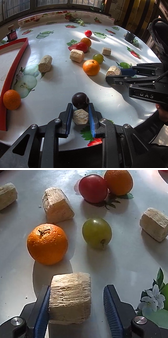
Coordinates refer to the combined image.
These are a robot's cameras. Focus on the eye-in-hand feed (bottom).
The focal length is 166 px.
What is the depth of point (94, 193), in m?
0.168
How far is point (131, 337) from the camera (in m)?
0.071
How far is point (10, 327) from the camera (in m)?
0.070
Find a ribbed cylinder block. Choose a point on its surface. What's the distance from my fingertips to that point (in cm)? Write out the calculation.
Where the fingertips would meet: at (78, 292), depth: about 12.9 cm
Ribbed cylinder block: at (70, 298), depth: about 10.0 cm
Forward = object depth - fingertip depth = 10.0 - 12.9 = -2.9 cm
Right of the fingertips: about -0.5 cm
Down from the fingertips: about -0.5 cm
Distance = sqrt(forward^2 + right^2 + down^2) = sqrt((-2.9)^2 + (-0.5)^2 + (-0.5)^2) = 3.0 cm
